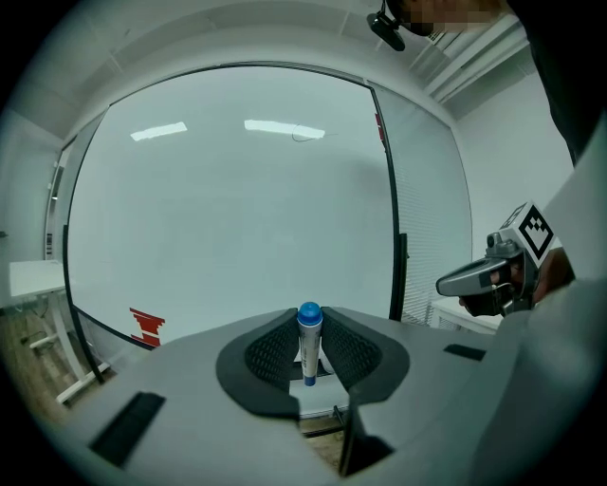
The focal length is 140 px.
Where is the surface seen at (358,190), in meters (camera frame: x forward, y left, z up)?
(0.327, -0.133, 0.124)

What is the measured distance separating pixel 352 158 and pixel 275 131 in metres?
0.20

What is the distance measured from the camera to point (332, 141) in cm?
32.0

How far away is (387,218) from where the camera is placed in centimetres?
34.0

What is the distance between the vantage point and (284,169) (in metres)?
0.29

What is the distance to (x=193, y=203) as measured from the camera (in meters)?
0.26

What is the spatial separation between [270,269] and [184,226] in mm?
207

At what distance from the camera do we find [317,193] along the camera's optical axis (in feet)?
1.00

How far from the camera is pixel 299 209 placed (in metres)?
0.30

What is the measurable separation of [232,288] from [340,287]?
0.750ft

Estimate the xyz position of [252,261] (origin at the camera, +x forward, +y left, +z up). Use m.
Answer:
(0.275, 0.103, -0.041)

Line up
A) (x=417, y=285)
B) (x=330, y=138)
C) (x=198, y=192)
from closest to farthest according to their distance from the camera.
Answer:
(x=198, y=192)
(x=330, y=138)
(x=417, y=285)

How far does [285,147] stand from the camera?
29.6cm

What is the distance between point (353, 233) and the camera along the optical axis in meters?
0.32

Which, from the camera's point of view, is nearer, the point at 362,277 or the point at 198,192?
the point at 198,192

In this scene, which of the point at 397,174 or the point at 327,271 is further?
the point at 397,174

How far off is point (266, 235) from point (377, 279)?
280mm
